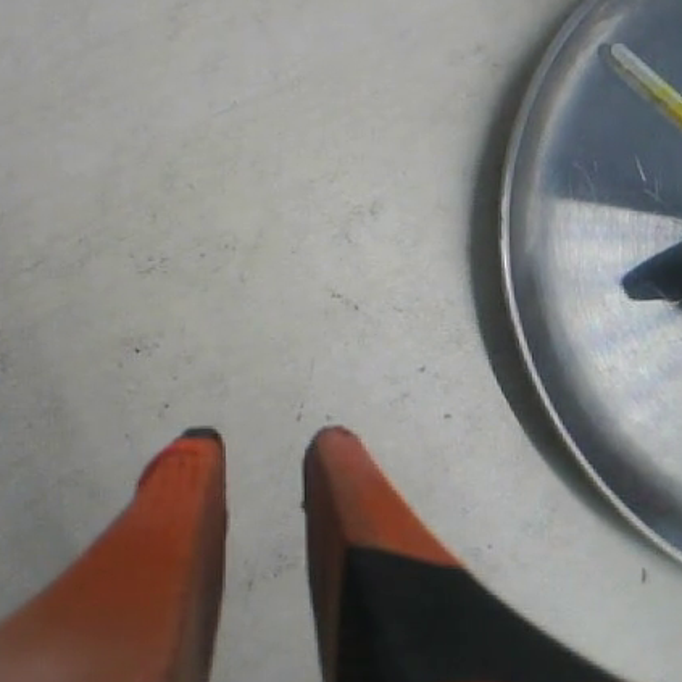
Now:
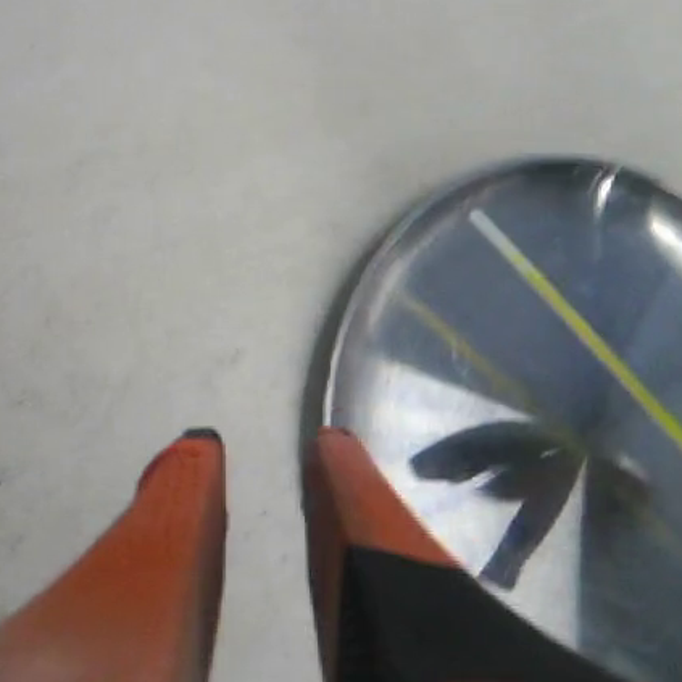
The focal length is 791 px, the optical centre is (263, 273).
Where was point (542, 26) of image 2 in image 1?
out of view
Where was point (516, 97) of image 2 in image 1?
out of view
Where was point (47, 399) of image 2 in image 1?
[175, 264]
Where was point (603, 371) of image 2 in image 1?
out of view
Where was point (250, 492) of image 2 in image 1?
[402, 350]
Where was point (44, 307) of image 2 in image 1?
[161, 166]
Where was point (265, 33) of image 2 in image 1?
out of view
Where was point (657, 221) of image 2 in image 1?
out of view
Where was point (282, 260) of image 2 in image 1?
[421, 90]
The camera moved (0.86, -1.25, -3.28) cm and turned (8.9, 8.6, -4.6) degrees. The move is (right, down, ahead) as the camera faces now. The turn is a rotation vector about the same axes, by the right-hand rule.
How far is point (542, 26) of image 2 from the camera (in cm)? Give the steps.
Match in image 1: out of view, so can't triangulate
Depth by eye ≈ 40.8 cm
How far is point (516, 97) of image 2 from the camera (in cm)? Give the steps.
Match in image 1: out of view, so can't triangulate
Depth by eye ≈ 39.4 cm
